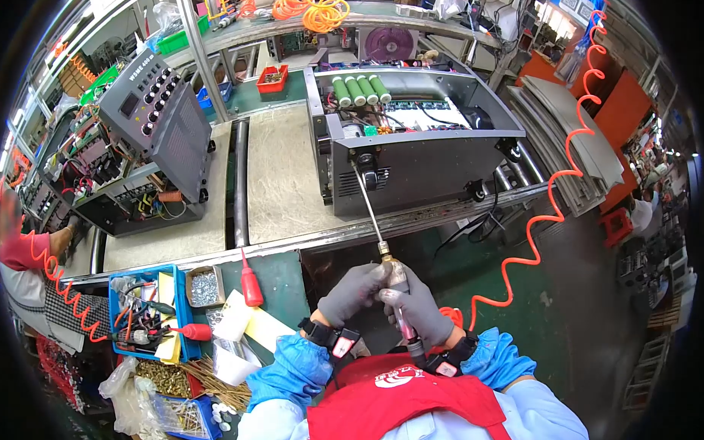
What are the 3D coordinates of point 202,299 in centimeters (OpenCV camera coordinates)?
(-41.8, 22.7, 52.6)

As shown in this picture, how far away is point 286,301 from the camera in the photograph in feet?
1.882

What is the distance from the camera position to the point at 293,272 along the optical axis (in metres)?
0.597

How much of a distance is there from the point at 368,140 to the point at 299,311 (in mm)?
447

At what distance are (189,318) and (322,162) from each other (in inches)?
22.50

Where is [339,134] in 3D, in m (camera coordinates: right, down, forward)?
(-0.023, -0.162, 0.421)

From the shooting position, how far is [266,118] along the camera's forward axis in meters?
0.875

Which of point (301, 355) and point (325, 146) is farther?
point (325, 146)

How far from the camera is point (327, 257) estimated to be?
3.610 feet

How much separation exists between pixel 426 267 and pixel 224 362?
1325 millimetres

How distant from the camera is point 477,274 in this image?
1462 mm

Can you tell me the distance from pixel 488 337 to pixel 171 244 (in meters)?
0.914

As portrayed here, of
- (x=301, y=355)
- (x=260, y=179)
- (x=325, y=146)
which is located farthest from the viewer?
(x=260, y=179)

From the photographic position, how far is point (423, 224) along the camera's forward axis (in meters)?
0.741

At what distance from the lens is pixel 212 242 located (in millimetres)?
646

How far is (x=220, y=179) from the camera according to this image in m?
0.739

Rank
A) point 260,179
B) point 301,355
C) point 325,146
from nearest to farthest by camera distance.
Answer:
point 301,355 < point 325,146 < point 260,179

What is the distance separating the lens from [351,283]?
372 millimetres

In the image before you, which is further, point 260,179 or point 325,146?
point 260,179

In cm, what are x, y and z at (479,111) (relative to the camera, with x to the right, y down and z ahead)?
(43.0, -36.2, 63.8)

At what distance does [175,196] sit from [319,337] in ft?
2.015

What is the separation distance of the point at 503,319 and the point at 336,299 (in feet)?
5.510
